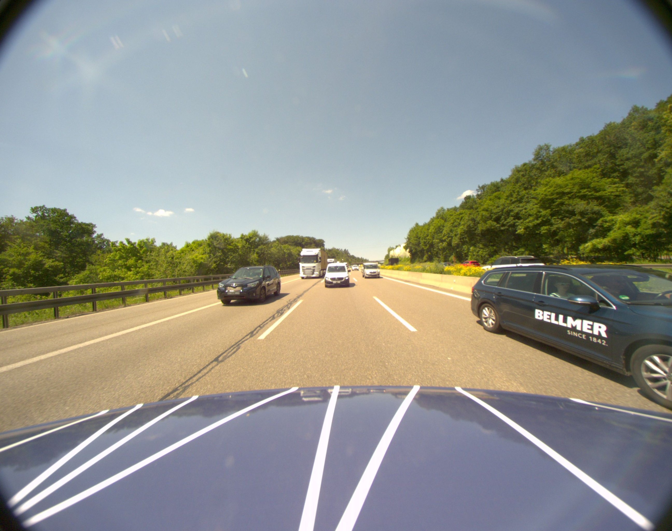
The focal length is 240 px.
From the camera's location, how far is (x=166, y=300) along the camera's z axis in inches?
549

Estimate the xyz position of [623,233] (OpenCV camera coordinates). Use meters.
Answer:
(28.86, -3.45, 23.77)

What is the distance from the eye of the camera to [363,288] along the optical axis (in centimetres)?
1685

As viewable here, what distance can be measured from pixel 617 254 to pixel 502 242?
16.7 meters

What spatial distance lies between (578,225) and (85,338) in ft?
139

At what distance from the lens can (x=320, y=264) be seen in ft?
103

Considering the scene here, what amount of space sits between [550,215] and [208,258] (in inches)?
1755

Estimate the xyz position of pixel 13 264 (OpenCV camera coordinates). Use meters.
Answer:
(-51.00, -0.66, 37.21)

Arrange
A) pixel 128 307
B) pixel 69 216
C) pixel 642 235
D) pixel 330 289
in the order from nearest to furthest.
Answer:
pixel 128 307 < pixel 330 289 < pixel 642 235 < pixel 69 216

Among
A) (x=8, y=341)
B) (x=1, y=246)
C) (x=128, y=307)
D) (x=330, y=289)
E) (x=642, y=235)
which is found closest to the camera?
(x=8, y=341)

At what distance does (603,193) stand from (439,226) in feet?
124

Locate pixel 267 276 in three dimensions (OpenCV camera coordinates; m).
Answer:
(-3.83, 0.44, 13.03)

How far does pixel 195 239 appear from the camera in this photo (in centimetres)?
6651

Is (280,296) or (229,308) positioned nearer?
(229,308)

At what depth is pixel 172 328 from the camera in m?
6.88

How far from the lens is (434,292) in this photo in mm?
12981

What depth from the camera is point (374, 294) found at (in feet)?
43.3

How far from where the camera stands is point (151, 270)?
28.7 m

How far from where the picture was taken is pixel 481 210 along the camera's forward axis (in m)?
44.0

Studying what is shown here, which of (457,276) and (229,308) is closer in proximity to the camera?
(229,308)

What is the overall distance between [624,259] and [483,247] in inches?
833

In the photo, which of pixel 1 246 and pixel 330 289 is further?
pixel 1 246

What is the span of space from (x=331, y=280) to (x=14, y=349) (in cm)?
1335
